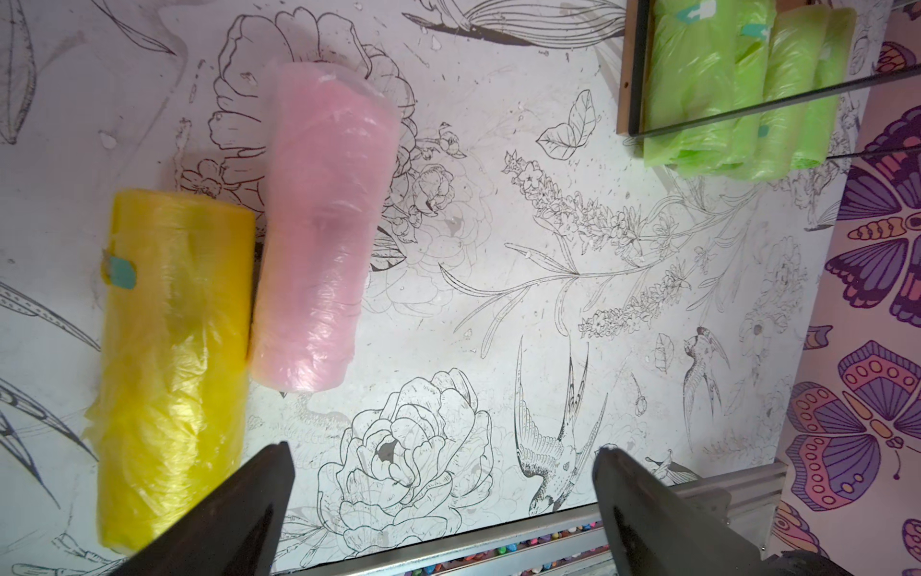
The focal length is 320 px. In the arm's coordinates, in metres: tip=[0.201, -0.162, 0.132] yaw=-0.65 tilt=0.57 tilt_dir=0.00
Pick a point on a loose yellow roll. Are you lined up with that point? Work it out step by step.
Loose yellow roll: at (169, 349)
Where the gripper would land: (357, 342)
Error right in the picture: about -0.080 m
Error up in the picture: about 0.022 m (measured in the arm's xy plane; from this camera angle, the point appears below the landing spot)
Picture right, in the arm's axes = (cos(yaw), sin(yaw)) = (cos(-0.65), sin(-0.65)) = (0.796, -0.605)
Picture up, in the arm's axes = (-sin(yaw), cos(yaw)) = (0.605, 0.796)
Move = error right * picture right + error up * picture up = -0.080 * (0.796, -0.605) + 0.022 * (0.605, 0.796) = (-0.050, 0.066) m
Goal = tip + move = (0.201, -0.162) + (-0.050, 0.066) = (0.151, -0.096) m
Distance to move = sqrt((-0.050)^2 + 0.066^2) = 0.083 m
Lined up (within 0.02 m)? 0.083 >= 0.02, so no
